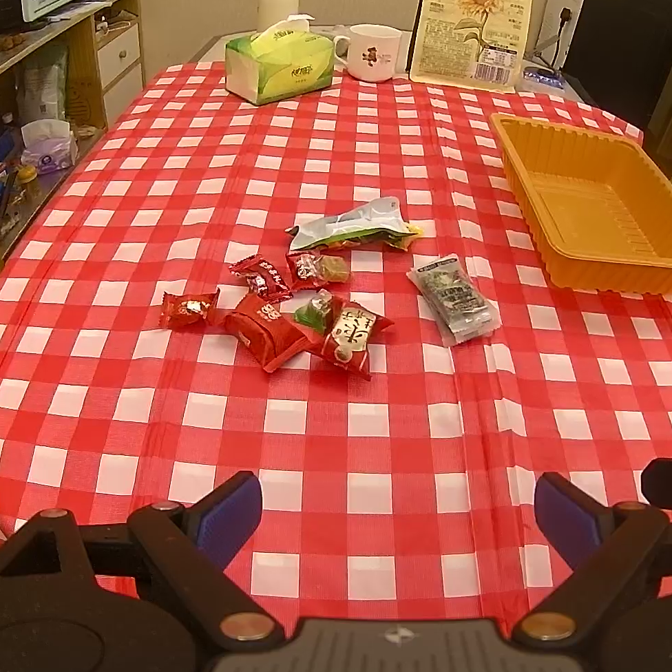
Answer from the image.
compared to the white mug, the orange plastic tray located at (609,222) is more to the right in this shot.
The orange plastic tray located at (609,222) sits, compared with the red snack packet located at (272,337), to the right in the photo.
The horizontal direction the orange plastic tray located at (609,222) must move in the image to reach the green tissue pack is left.
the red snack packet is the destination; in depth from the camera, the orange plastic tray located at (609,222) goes closer
